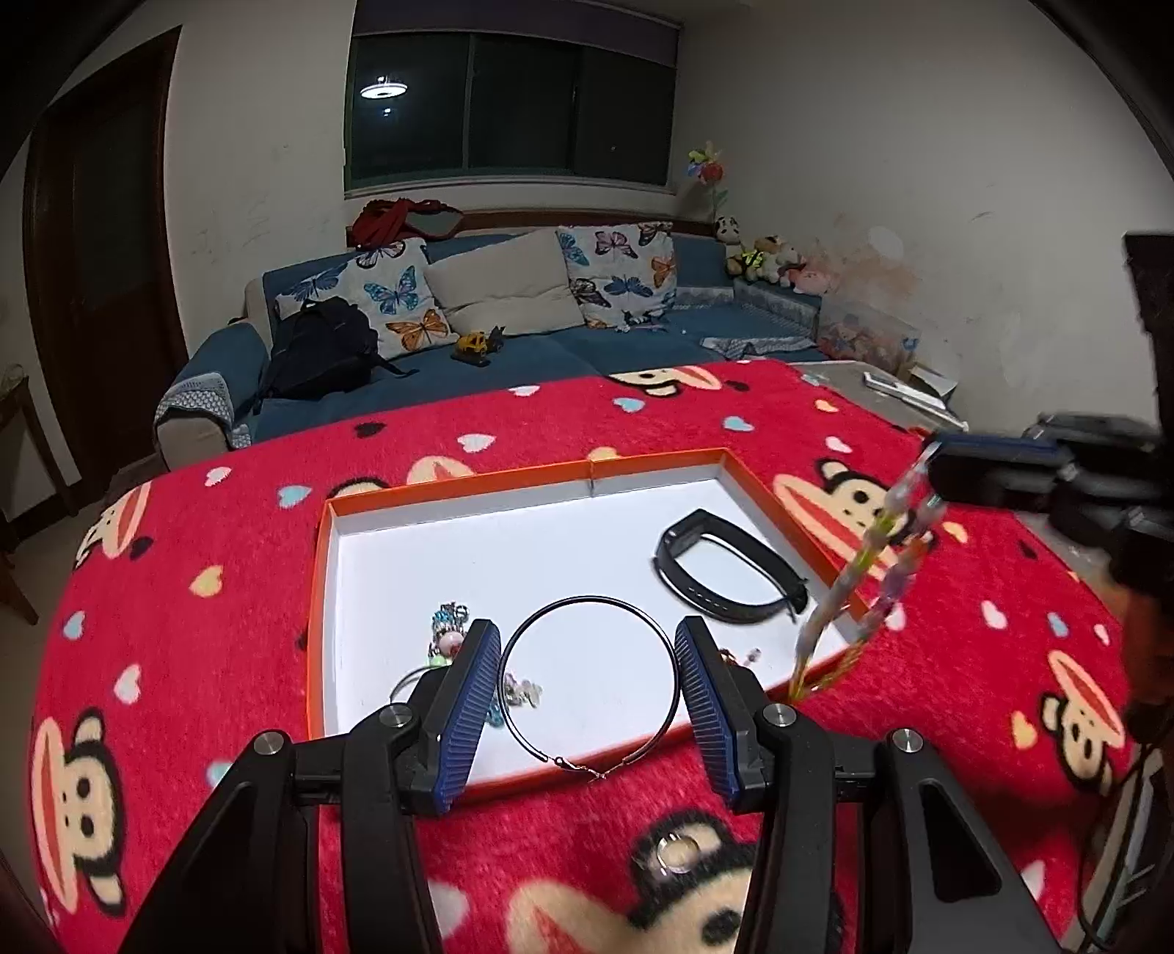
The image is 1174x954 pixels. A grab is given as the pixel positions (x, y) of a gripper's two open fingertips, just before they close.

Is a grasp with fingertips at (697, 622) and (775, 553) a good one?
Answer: Yes

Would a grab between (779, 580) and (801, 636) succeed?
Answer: No

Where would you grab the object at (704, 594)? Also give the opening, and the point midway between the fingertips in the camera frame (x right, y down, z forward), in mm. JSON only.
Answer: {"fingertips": [[663, 519], [709, 564]], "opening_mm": 49, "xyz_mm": [64, 20, 296]}

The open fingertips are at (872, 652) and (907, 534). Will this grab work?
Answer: Yes

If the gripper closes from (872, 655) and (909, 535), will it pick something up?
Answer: Yes

